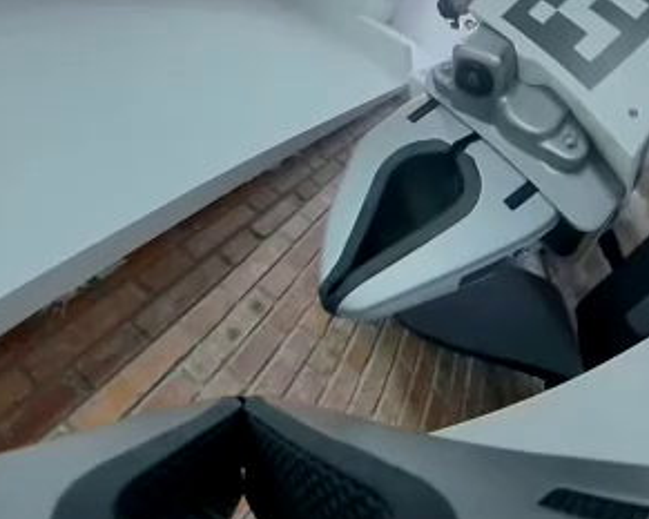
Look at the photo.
[request] How far from the camera would you say point [291, 192] is?
[reply] 37 in.
[request] Which is the far one, point [155, 348] or point [282, 121]?
[reply] Point [282, 121].
[request] How much distance separates the camera from point [230, 266]?
[reply] 26 in.
[request] Is point [465, 346] at less than 10 in from the camera? Yes or no?
[reply] No.
[request] From the camera's viewpoint, is point [72, 101] closer in than point [362, 315]? Yes or no?
[reply] No.
